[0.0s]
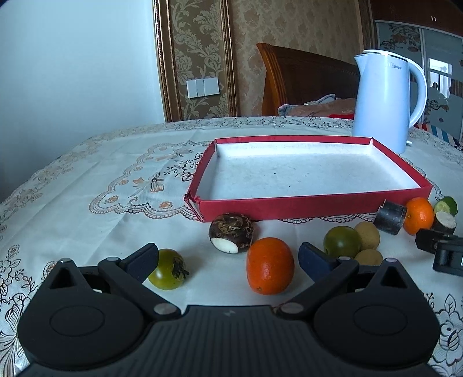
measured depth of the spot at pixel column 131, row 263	10.0cm
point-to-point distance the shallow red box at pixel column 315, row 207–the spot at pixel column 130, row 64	99.1cm
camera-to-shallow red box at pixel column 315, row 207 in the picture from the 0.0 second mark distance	22.0cm
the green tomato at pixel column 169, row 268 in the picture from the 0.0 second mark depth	15.4cm
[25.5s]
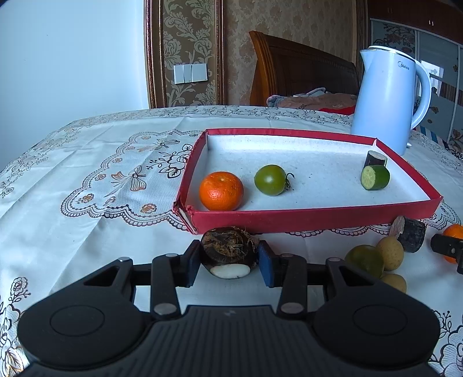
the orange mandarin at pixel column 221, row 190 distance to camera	20.0cm
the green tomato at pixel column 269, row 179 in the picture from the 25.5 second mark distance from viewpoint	22.8cm
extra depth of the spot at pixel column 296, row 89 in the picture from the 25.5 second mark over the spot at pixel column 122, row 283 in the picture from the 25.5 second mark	124.1cm
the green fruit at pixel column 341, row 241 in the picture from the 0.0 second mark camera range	16.4cm
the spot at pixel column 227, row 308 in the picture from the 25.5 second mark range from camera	6.1cm
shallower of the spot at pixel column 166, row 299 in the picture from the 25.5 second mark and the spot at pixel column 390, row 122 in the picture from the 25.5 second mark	The spot at pixel column 166, row 299 in the picture from the 25.5 second mark
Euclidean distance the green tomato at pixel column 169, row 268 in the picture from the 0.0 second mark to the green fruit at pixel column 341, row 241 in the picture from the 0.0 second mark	14.3cm
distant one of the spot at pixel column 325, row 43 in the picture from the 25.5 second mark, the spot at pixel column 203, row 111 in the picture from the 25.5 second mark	The spot at pixel column 325, row 43 in the picture from the 25.5 second mark
